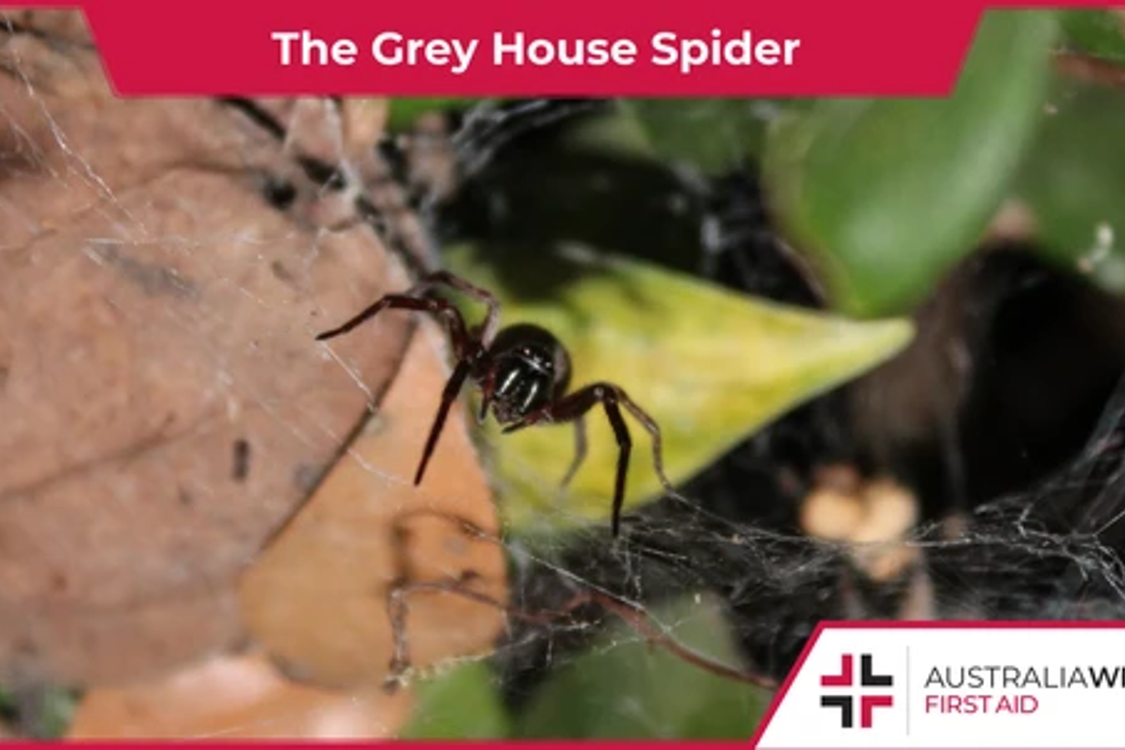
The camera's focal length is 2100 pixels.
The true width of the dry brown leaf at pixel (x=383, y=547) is 1.5 centimeters.
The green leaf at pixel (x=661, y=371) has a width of 1.6 centimeters.
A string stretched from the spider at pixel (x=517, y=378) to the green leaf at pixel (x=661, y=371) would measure 1.2 centimeters.
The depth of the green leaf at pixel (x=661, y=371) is 15.3 centimeters.
